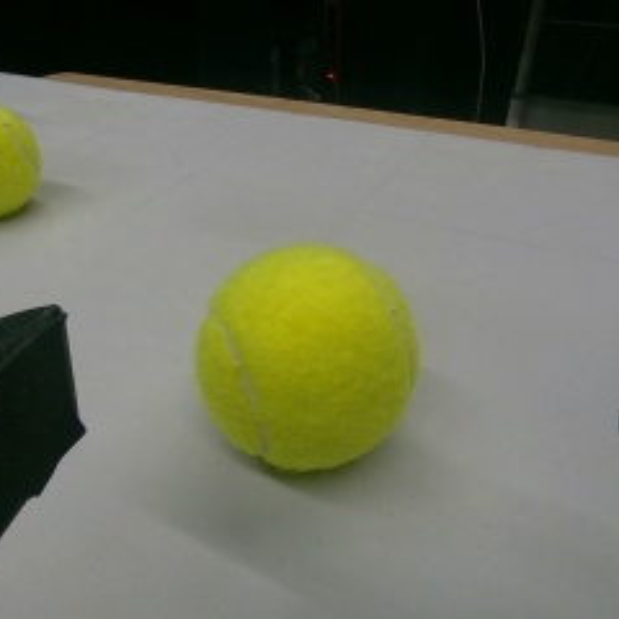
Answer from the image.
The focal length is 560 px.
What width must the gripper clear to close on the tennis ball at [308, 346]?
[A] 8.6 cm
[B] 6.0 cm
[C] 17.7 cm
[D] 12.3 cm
B
